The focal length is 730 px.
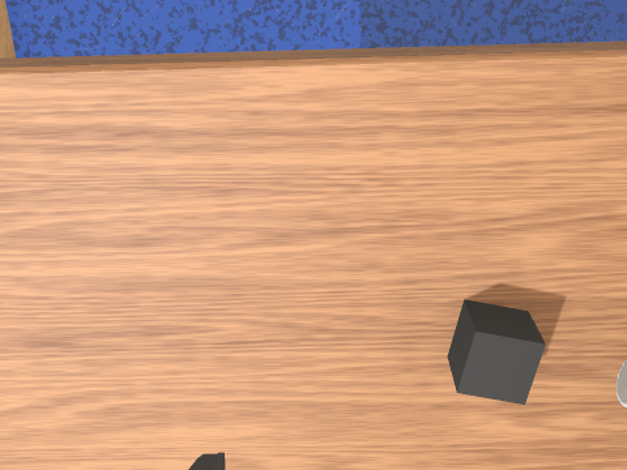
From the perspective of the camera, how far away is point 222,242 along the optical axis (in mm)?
267

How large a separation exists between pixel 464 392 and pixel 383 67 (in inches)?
4.59

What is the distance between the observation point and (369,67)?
0.794 feet

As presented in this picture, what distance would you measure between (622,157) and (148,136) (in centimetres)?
16.5

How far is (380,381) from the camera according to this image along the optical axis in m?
0.28

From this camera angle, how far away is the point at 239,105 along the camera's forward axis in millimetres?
248

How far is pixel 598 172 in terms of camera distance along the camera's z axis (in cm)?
25.2

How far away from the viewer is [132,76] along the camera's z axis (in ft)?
0.81

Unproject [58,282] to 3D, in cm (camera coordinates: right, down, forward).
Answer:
(-9.4, 1.8, 27.5)

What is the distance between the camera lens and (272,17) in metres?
0.99

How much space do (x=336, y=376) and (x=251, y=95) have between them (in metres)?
0.11

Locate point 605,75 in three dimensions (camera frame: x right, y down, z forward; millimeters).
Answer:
(98, -54, 240)

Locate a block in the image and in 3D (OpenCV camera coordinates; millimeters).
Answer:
(495, 351), at (63, 41, 250)

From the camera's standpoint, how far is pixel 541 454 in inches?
11.62

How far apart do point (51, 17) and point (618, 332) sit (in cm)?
92.9
